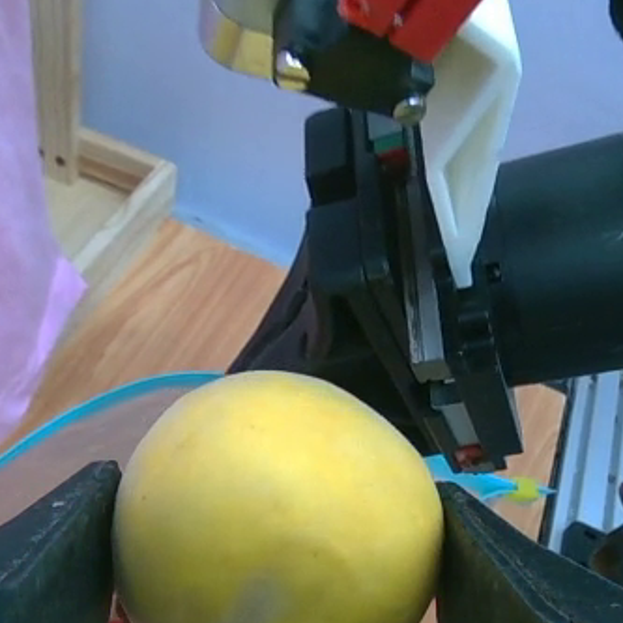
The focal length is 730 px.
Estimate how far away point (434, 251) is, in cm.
14.9
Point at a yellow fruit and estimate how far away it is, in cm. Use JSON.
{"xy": [279, 532], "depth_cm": 10.8}
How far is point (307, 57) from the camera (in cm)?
11.2
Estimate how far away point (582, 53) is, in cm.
54.4
